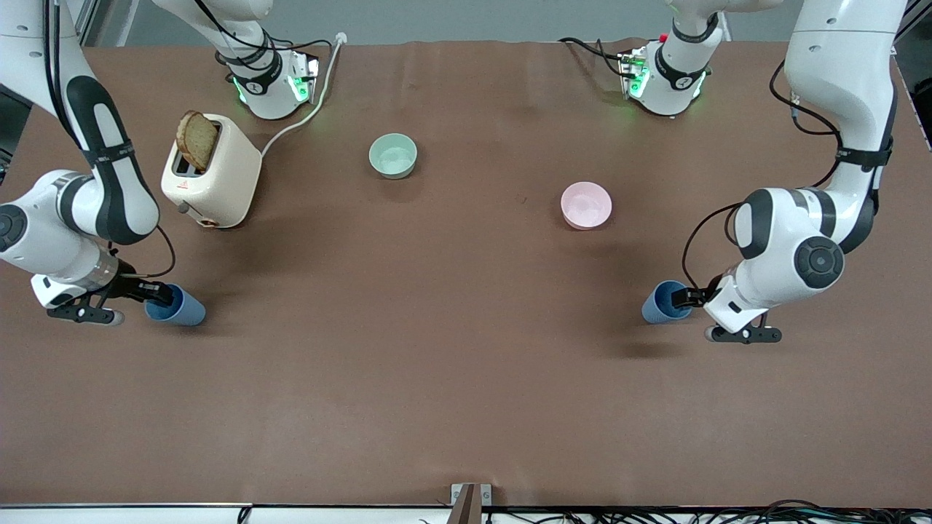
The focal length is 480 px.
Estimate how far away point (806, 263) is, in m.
0.640
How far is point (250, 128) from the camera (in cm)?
129.6
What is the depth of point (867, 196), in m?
0.687
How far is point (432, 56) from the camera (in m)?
1.360
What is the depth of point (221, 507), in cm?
97.2
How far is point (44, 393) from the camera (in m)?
1.051
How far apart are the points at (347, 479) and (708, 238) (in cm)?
98.2
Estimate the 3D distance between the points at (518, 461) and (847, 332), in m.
0.784
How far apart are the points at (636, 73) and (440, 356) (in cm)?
90.4
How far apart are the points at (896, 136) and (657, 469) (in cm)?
108.1
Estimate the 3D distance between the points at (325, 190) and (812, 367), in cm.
119.8
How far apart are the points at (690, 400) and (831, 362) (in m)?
0.328
